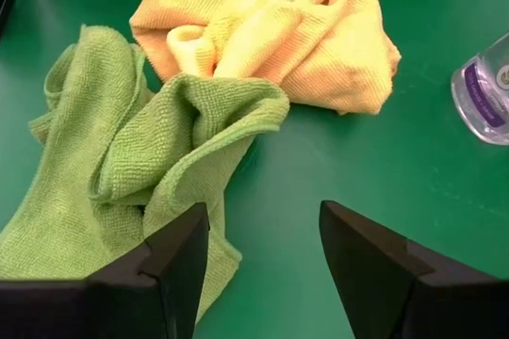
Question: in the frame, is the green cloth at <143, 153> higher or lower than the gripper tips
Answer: higher

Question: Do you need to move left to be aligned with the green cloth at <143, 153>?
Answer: yes

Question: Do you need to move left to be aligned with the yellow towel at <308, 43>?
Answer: no

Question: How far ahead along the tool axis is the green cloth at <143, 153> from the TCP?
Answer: roughly 5.4 centimeters

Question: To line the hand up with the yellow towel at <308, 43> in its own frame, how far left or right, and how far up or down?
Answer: 3.9 centimeters right, 6.2 centimeters up

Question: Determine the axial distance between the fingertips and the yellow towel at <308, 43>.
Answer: roughly 12.2 centimeters

